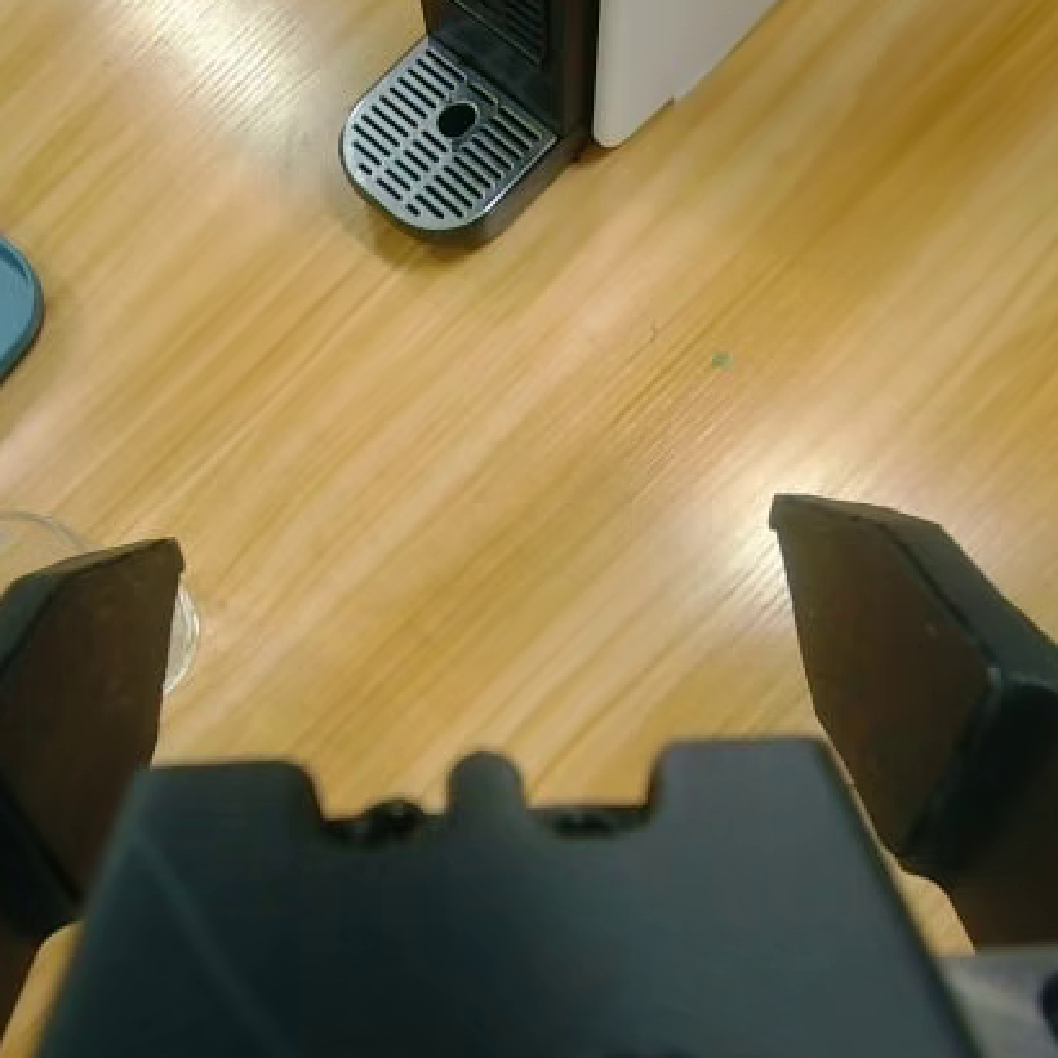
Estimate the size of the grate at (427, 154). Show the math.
Real size ≈ 7.4 cm
Edges: (382, 205), (492, 85)
Size in pixels = √((492 − 382)² + (205 − 85)²) = 163 px
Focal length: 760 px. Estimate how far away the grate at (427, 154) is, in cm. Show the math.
Depth = focal length × real size ÷ size in pixels = 760 × 7.4 ÷ 163 = 34.5 cm
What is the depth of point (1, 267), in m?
0.38
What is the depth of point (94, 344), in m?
0.37
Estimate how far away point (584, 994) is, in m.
0.04
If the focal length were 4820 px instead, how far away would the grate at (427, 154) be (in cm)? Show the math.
Depth = focal length × real size ÷ size in pixels = 4820 × 7.4 ÷ 163 = 218.8 cm
